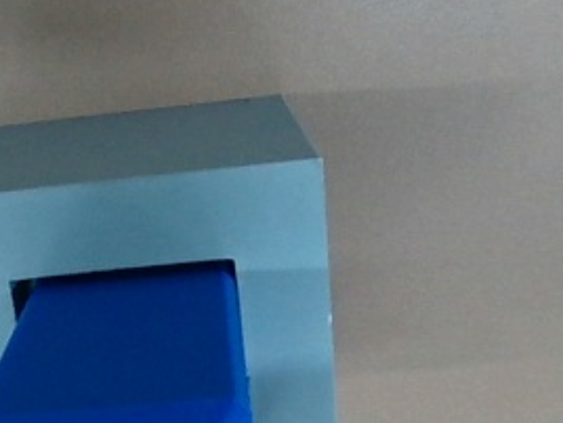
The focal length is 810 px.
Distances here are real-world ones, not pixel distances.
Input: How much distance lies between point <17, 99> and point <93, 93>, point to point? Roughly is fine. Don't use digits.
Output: Twenty-three millimetres
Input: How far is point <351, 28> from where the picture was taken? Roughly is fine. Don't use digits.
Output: Two hundred forty millimetres
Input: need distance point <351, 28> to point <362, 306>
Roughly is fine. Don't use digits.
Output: Eighty-eight millimetres
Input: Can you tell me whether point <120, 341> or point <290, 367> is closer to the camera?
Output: Point <120, 341>
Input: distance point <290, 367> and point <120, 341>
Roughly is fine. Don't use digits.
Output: Fifty millimetres
